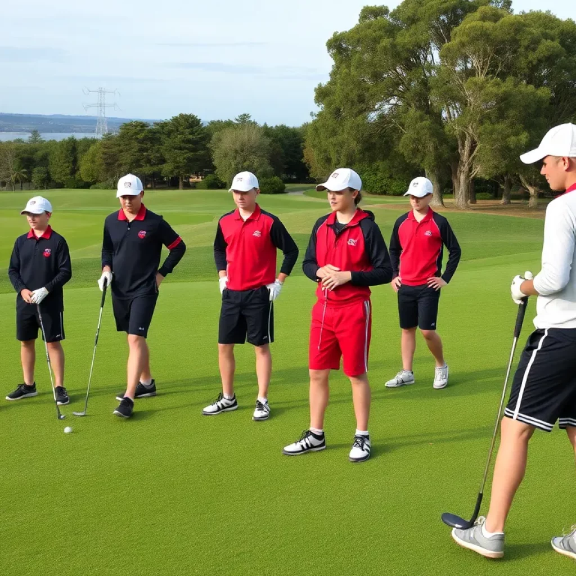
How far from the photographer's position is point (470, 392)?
6.73 meters

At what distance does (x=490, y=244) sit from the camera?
2242cm

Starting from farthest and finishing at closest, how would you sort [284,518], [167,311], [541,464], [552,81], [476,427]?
[552,81] → [167,311] → [476,427] → [541,464] → [284,518]

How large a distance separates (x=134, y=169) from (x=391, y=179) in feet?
103

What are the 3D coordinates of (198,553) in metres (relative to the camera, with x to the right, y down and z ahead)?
(-0.47, 1.41, 3.74)

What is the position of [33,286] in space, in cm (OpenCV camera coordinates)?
(-243, -1, 671)

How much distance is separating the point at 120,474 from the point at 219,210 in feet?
140

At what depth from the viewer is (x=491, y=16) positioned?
3962 cm

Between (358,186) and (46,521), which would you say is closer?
(46,521)

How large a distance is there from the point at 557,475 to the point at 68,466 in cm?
336

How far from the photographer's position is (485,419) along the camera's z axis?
5.95 metres

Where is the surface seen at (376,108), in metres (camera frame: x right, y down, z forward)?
(5.43, -11.05, 43.44)

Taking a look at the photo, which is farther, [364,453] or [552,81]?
[552,81]

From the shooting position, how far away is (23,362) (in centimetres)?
682

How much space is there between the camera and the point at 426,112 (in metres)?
42.8

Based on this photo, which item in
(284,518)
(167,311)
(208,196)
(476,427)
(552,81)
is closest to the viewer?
(284,518)

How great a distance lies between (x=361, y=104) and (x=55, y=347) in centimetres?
3859

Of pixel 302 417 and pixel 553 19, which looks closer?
pixel 302 417

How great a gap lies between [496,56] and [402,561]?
40.7 m

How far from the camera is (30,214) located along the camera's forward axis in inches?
262

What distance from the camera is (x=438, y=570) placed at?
357 centimetres

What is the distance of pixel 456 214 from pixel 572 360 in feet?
100

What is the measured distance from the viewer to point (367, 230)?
5195 mm
